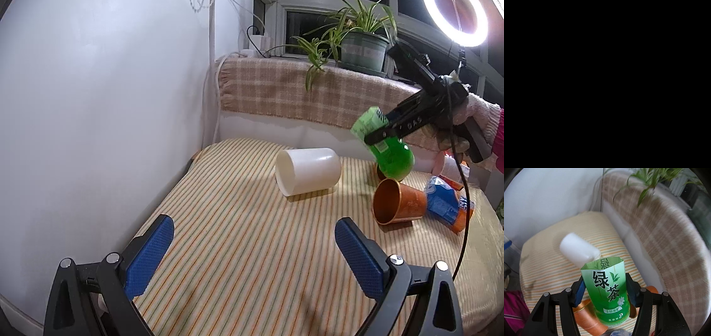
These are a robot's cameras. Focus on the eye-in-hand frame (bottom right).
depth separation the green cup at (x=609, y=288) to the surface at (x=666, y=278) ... 3 inches
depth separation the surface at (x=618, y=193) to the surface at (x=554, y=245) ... 2 inches
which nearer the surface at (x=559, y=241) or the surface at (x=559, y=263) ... The surface at (x=559, y=263)
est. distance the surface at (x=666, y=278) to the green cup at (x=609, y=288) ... 6 inches
